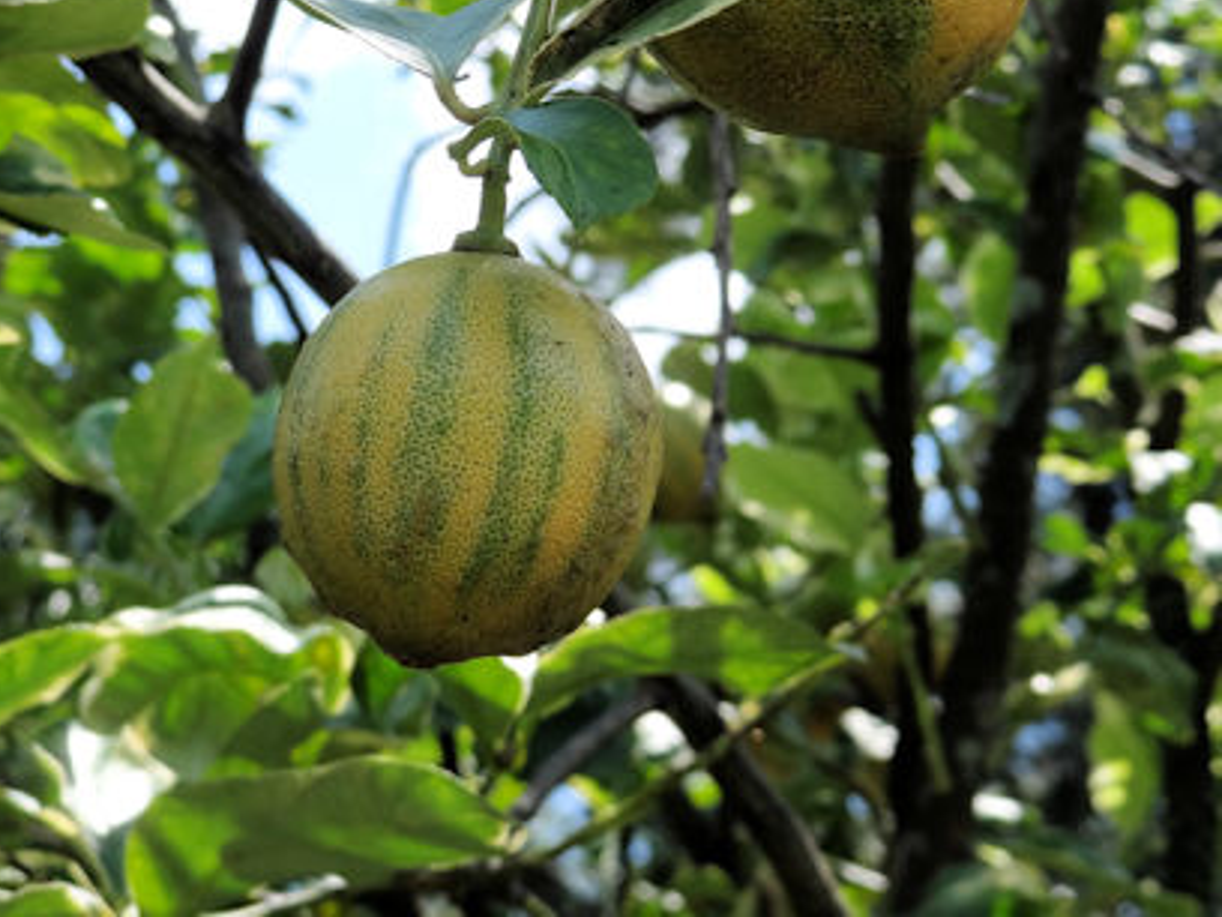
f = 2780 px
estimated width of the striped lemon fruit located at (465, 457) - 0.065 meters
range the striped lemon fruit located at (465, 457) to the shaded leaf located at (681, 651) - 0.178 meters
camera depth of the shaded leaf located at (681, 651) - 0.637 meters
